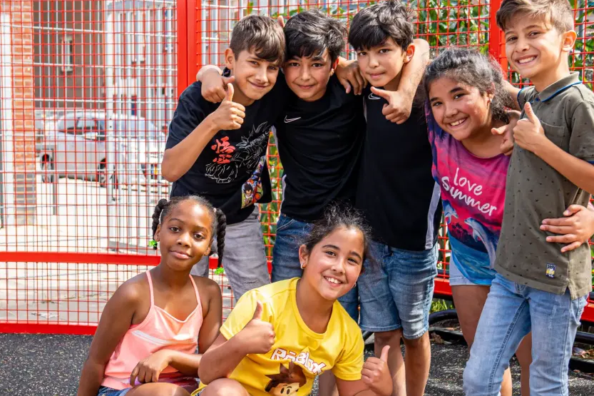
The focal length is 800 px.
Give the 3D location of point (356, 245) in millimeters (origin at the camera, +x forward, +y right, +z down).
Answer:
(2918, 218, 174)

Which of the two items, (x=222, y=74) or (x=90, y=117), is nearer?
(x=222, y=74)

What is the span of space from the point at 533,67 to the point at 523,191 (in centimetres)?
44

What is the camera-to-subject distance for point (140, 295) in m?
3.10

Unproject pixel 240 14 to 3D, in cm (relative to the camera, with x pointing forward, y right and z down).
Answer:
(599, -42, -136)

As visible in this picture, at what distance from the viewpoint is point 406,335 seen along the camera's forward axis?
3431 mm

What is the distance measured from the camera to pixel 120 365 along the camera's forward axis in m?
3.09

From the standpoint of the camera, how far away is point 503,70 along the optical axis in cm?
425

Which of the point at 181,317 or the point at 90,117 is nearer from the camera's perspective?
the point at 181,317

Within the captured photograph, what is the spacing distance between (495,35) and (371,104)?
1235 millimetres

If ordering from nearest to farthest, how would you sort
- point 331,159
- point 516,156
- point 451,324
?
1. point 516,156
2. point 331,159
3. point 451,324

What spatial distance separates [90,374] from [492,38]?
8.70 feet

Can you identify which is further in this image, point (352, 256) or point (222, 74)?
point (222, 74)

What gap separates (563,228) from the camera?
2.69m

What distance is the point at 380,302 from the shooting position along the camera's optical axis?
3.40m

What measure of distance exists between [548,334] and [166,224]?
1.50 metres

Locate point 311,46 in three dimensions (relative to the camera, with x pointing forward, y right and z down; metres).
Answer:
(3.33, 0.06, -0.63)

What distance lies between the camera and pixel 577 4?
5.13m

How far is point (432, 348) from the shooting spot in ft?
17.5

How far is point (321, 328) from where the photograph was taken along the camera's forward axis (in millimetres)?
2968

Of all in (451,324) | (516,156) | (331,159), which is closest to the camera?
(516,156)

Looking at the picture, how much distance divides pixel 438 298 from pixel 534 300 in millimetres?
2903

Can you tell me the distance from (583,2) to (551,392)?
10.6ft
